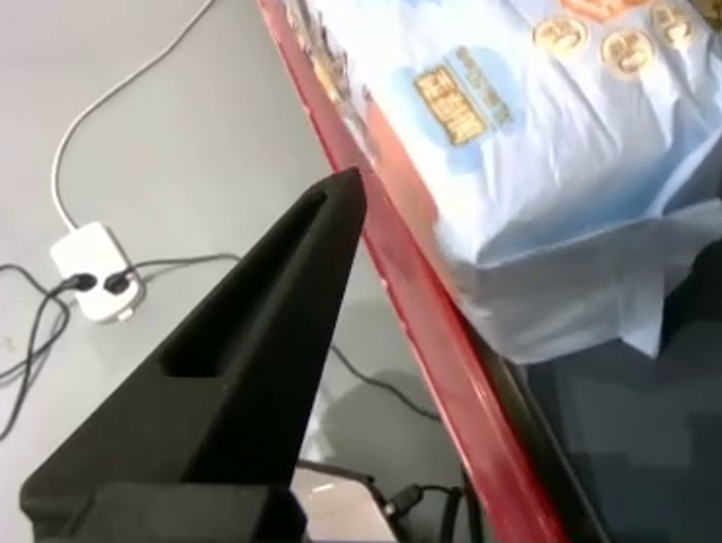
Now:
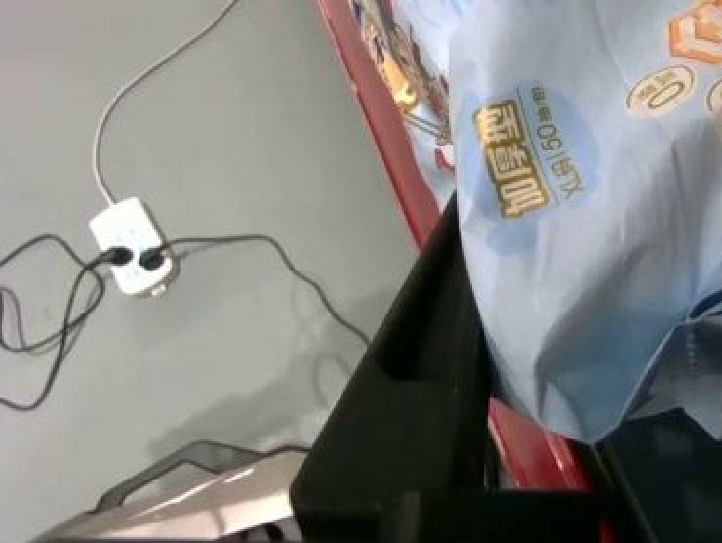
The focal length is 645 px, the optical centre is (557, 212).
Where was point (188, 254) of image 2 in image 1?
[154, 277]
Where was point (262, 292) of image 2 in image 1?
hidden
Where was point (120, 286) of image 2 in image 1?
[84, 312]
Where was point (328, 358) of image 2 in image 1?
hidden
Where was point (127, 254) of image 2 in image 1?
[91, 280]
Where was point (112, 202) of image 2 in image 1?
[73, 227]
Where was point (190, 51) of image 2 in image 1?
[148, 75]
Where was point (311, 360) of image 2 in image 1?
hidden
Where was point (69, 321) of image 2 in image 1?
[33, 350]
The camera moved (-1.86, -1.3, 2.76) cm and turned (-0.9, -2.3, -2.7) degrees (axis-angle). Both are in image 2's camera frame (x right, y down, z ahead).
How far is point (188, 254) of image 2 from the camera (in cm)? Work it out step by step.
Same point in image 1: (154, 277)
Lens distortion: small
Corrected for the turn = (154, 277) rotated by (0.9, 2.3, 2.7) degrees = (187, 247)
Disparity in y = 247 − 254 = -7 px, too small to triangulate
Depth by eye ≈ 119.5 cm
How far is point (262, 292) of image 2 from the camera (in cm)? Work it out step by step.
Same point in image 1: hidden, so can't triangulate
Depth by eye ≈ 116.9 cm
